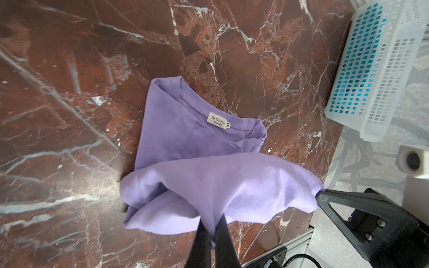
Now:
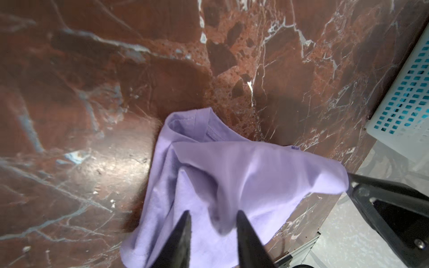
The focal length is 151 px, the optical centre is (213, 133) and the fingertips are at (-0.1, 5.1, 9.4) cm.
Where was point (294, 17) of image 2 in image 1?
[236, 22]
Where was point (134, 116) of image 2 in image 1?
[135, 77]
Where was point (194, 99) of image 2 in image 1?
[173, 70]
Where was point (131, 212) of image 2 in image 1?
[131, 153]
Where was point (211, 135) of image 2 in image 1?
[184, 98]
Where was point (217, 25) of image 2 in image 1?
[184, 25]
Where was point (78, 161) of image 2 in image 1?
[99, 103]
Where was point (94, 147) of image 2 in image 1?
[109, 95]
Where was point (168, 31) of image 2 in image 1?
[155, 27]
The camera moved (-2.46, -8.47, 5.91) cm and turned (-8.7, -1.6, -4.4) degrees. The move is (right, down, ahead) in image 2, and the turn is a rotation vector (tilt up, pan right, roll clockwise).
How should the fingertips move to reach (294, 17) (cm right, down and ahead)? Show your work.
Match in image 1: (236, 22)
Lens distortion: small, but non-square pixels can throw off triangulation
Depth ≈ 14.6 cm
Right of the camera ≈ 7.9 cm
Down from the camera ≈ -10.6 cm
Offset = (right, down, depth) - fingertips = (7.9, -10.6, 14.6) - (-0.1, 5.1, 9.4) = (8.0, -15.7, 5.2) cm
Would closing now pinch that exact spot? no
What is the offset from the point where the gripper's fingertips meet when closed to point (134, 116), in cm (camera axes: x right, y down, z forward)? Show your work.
Match in image 1: (135, 77)
Lens distortion: small
Without the rotation = (135, 77) rotated by (8.7, 1.6, 4.4) degrees = (140, 44)
Disparity in y = 44 - 116 = -72 px
Pixels from centre = 44 - 133 = -89 px
Depth = (focal length * move down - pixels from centre * move ahead) / disparity = (151 * (-8.47) - (-89) * 5.91) / (-72) = (-1278.97 - (-525.99)) / (-72) = -752.98 / (-72) = 10.5 cm
Right of the camera = (x - centre x) * depth / focal length = (134 - 213) * 10.5 / 151 = -5.5 cm
Down from the camera = (y - centre y) * depth / focal length = (116 - 133) * 10.5 / 151 = -1.2 cm
Offset = (right, down, depth) - fingertips = (-5.5, -1.2, 10.5) - (-0.1, 5.1, 9.4) = (-5.4, -6.3, 1.1) cm
Would closing now pinch that exact spot? no
